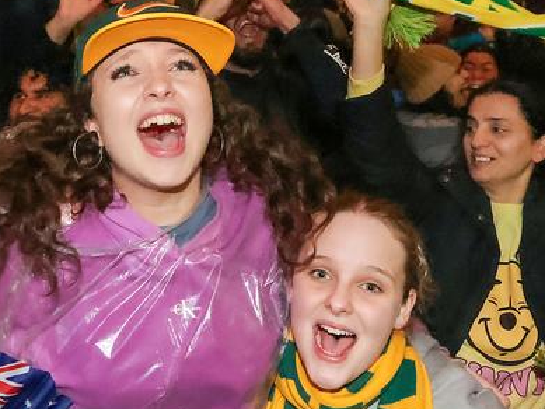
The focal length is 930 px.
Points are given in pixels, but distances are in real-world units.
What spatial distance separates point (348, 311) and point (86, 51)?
0.93 m

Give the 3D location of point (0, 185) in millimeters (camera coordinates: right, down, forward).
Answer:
(-694, -49, 2321)

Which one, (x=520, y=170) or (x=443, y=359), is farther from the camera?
(x=520, y=170)

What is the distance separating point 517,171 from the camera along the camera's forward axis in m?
3.10

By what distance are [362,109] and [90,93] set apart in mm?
816

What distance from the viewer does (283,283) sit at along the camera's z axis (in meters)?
2.26

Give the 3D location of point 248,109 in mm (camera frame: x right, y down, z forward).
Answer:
(-69, -263, 2548)

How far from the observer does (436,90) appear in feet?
14.4

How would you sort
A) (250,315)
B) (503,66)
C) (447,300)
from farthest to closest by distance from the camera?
(503,66), (447,300), (250,315)

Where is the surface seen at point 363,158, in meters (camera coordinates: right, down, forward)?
(0.27, -0.14, 2.80)

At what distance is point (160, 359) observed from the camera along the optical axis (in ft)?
6.98

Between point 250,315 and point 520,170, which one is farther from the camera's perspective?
point 520,170

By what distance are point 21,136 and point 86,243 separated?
0.40 metres

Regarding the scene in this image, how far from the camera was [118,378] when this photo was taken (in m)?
2.12

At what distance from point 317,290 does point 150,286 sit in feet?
1.27

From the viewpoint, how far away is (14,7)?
14.6ft

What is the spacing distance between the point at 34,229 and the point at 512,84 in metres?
1.75

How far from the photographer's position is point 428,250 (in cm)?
294

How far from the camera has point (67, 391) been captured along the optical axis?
2.13m

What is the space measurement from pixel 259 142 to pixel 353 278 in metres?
0.55

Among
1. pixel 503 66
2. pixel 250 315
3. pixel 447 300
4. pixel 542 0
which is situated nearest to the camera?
pixel 250 315

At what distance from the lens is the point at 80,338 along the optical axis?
2.13 m

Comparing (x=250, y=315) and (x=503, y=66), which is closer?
(x=250, y=315)
